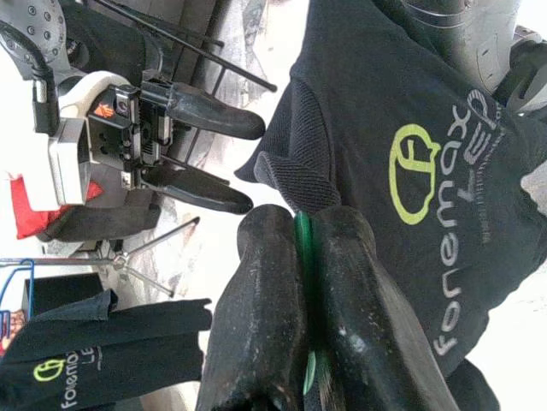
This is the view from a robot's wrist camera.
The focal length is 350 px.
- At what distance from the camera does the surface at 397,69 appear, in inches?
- Estimated at 8.8 inches.
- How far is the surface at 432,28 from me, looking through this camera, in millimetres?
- Around 274 millimetres.
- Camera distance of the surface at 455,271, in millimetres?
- Roughly 264 millimetres from the viewpoint.
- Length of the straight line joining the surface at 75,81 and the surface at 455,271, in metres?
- 0.296 metres or so.
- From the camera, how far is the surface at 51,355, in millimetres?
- 897 millimetres, roughly.
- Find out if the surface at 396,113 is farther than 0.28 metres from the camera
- no
